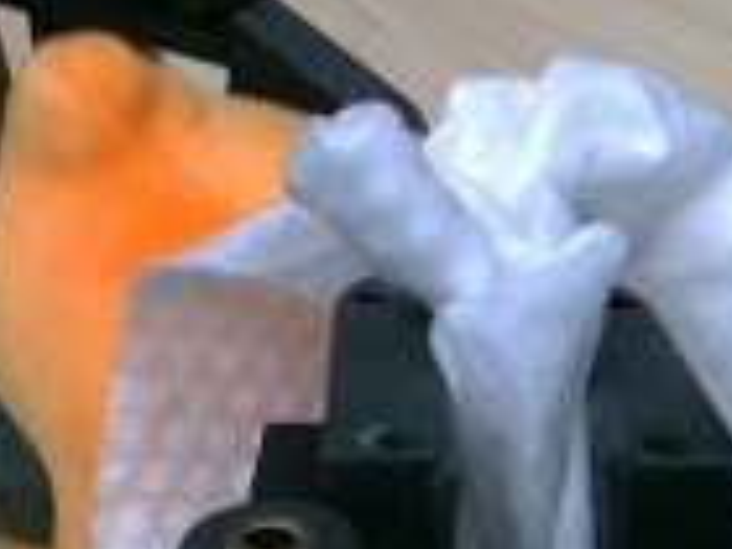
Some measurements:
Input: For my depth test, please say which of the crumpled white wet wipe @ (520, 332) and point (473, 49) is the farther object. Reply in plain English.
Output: Out of the crumpled white wet wipe @ (520, 332) and point (473, 49), the one further from the camera is point (473, 49).
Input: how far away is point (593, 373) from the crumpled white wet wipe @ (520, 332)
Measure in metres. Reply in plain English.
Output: Measured in 3D, the distance from the crumpled white wet wipe @ (520, 332) to point (593, 373) is 0.007 m.
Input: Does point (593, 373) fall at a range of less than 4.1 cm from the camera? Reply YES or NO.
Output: NO
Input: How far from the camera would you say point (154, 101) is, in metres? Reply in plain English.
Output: In camera coordinates, point (154, 101) has a depth of 0.141 m.
